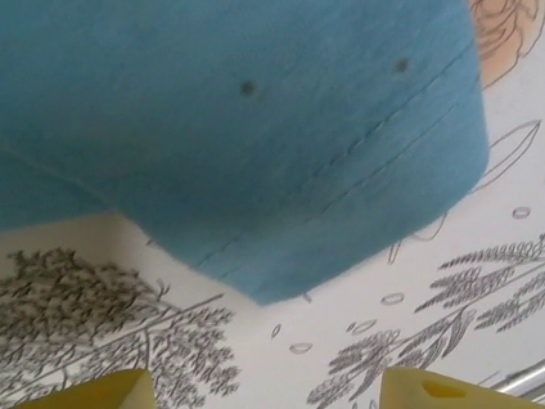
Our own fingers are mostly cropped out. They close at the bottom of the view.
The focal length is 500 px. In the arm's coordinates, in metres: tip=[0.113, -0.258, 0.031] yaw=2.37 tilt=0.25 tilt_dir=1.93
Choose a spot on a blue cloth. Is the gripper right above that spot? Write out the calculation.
Blue cloth: pixel (242, 73)
Where the gripper would land: (246, 315)
Gap right in the picture ≈ 0.000 m
Gap up in the picture ≈ 0.056 m
Picture right, in the arm's axes = (cos(yaw), sin(yaw)) = (cos(2.37), sin(2.37)) = (-0.717, 0.697)
Picture up, in the arm's axes = (-sin(yaw), cos(yaw)) = (-0.697, -0.717)
Move = gap right × picture right + gap up × picture up = 0.000 × (-0.717, 0.697) + 0.056 × (-0.697, -0.717) = (-0.039, -0.040) m
New position = tip + move = (0.113, -0.258) + (-0.039, -0.040) = (0.074, -0.298) m
Distance to move = √((-0.039)² + (-0.040)²) = 0.056 m
Lined up (within 0.02 m)? 0.056 ≥ 0.02, so no
